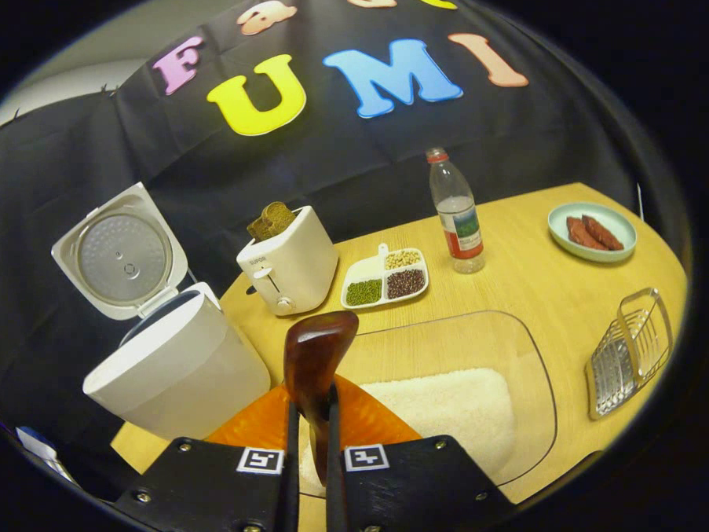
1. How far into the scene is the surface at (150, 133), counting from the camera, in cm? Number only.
59.5
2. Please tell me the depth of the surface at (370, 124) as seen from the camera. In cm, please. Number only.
62.6
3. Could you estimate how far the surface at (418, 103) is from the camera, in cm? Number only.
56.2
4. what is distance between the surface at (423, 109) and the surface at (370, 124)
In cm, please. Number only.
17.0
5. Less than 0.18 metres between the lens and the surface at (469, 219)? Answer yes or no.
no
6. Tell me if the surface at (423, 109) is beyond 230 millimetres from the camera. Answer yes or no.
yes
